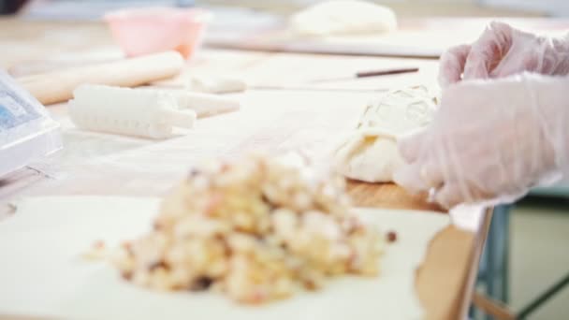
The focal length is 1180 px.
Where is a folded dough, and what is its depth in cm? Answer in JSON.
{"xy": [384, 134], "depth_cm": 175.7}
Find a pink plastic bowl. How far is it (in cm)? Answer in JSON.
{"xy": [158, 29], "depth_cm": 253.8}
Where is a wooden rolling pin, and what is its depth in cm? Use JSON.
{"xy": [102, 76], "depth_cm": 225.1}
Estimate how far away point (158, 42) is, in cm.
254.8
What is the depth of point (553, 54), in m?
1.987
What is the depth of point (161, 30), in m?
2.538
